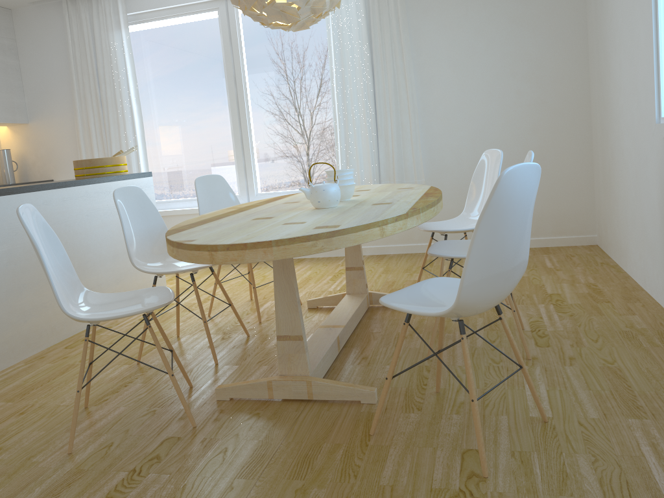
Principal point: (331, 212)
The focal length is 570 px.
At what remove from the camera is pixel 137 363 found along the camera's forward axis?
2932 mm

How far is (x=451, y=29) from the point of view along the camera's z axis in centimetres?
480

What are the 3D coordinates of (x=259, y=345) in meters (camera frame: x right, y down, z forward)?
(-0.39, 0.70, 3.04)

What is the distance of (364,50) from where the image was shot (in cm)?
491

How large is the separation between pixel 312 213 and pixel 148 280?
2394 mm

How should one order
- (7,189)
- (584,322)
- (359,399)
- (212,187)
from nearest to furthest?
(359,399) → (584,322) → (7,189) → (212,187)

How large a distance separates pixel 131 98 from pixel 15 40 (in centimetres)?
148

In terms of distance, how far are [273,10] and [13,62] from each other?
4.38 metres

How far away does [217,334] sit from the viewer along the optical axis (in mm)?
3302

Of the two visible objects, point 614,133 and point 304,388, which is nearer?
point 304,388

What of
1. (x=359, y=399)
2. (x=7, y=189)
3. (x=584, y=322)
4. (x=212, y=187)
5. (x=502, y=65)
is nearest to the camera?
(x=359, y=399)

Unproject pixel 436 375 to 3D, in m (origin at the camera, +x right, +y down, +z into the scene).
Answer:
(0.41, 0.63, 2.24)

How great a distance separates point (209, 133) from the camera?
5.57 m

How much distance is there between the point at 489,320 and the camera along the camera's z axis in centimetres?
309

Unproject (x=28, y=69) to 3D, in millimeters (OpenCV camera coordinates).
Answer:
(-3110, -1472, 5876)

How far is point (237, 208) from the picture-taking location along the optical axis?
3063 mm

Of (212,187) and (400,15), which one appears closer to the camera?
(212,187)

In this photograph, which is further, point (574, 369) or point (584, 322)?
point (584, 322)

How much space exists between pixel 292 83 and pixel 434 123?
4.46 ft

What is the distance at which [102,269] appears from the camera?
12.7 ft

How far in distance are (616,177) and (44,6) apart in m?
5.46

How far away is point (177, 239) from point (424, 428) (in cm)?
109

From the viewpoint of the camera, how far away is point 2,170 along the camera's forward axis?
19.2 ft
